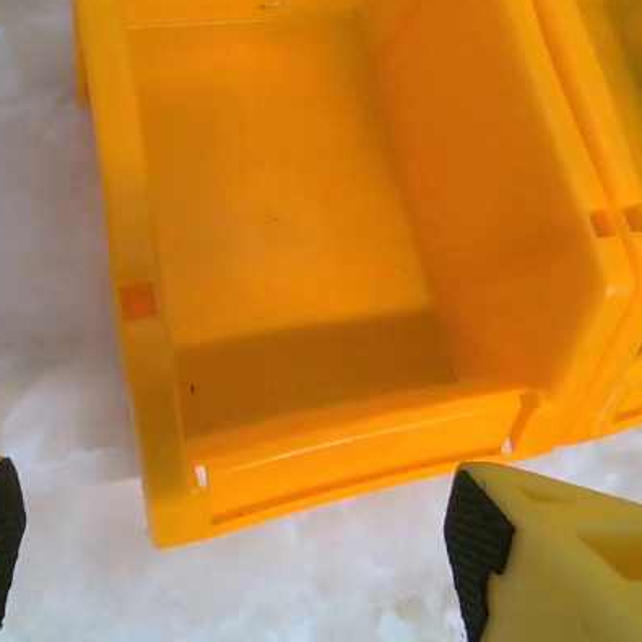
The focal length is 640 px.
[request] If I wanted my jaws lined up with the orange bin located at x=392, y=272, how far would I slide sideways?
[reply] right: 56 mm
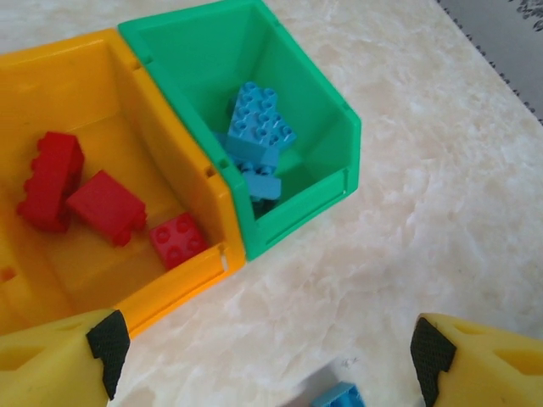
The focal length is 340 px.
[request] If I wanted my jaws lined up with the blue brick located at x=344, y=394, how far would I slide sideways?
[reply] right: 54 mm
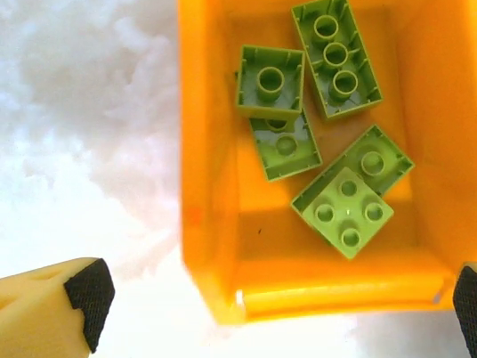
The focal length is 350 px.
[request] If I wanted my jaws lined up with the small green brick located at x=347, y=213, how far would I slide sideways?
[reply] right: 31 mm
